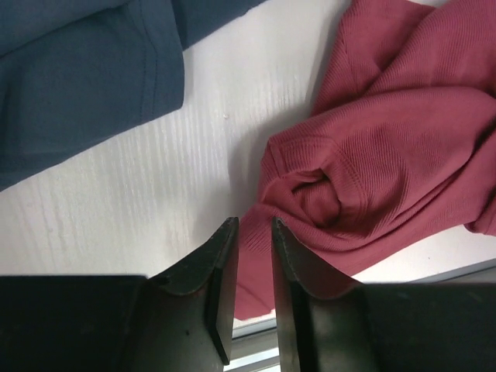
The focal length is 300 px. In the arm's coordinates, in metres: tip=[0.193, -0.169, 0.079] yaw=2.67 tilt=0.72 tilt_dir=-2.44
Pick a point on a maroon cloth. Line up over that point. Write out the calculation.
Maroon cloth: pixel (390, 166)
Spot straight below the gripper: (223, 193)
Gap right in the picture: about 0.108 m
Gap up in the picture: about 0.019 m
Picture right, in the arm's axes = (cos(yaw), sin(yaw)) = (cos(2.67), sin(2.67)) = (-0.891, 0.454)
Picture up, in the arm's axes = (-sin(yaw), cos(yaw)) = (-0.454, -0.891)
Move = gap right * picture right + gap up * picture up = 0.108 * (-0.891, 0.454) + 0.019 * (-0.454, -0.891) = (-0.105, 0.032) m
New position = tip + move = (0.193, -0.169) + (-0.105, 0.032) = (0.088, -0.137) m
Length of the move = sqrt((-0.105)^2 + 0.032^2) = 0.110 m
Lined up already (within 0.02 m)? 0.110 >= 0.02, so no
